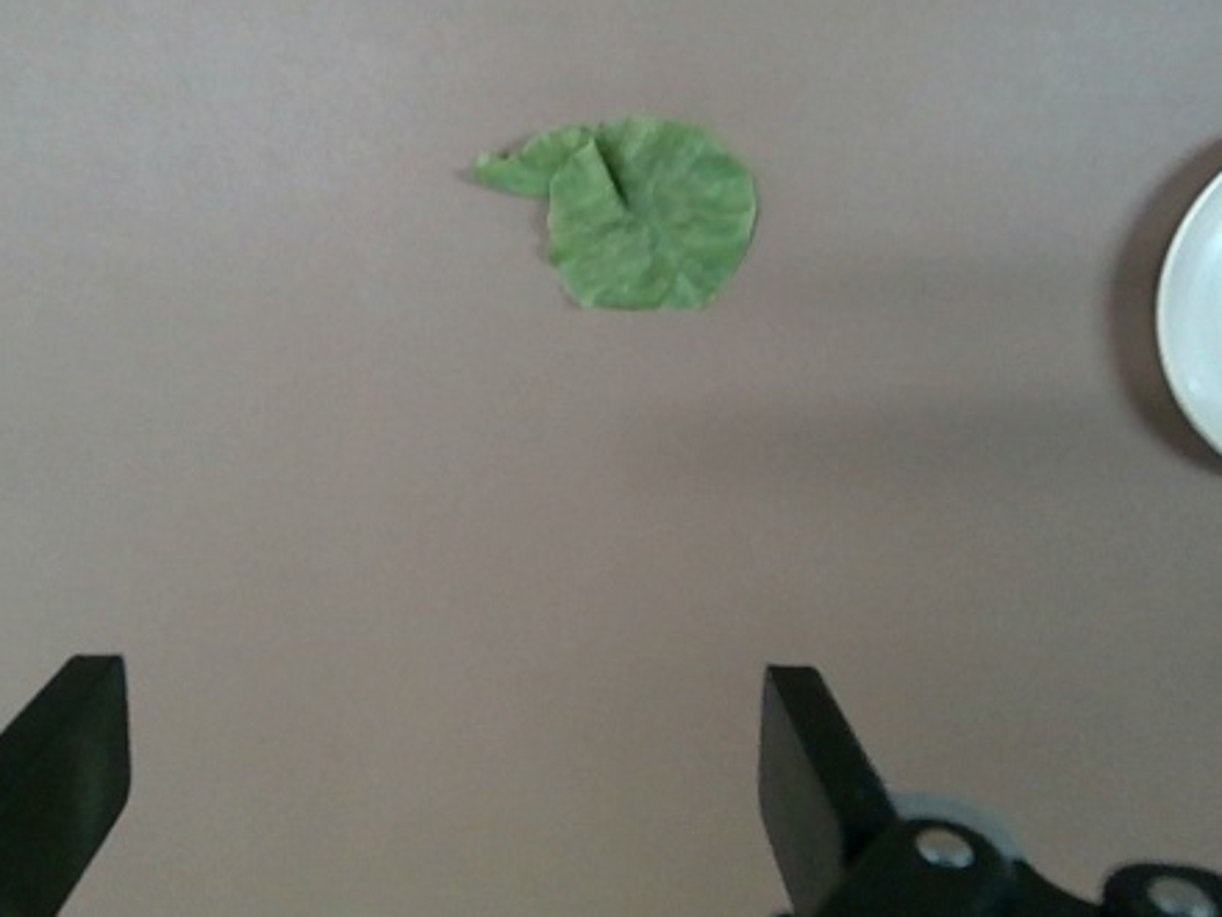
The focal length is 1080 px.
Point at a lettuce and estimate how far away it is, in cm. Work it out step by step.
Location: (629, 209)
Edges: (616, 123), (616, 309)
Span in pixels = 309 - 123 = 186 px
Real span ≈ 9.9 cm
Distance from the camera = focal length · real span / span in pixels = 1080 · 9.9 / 186 = 57.5 cm
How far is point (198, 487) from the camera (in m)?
0.607
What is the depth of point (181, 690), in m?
0.624
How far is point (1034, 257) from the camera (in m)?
0.573
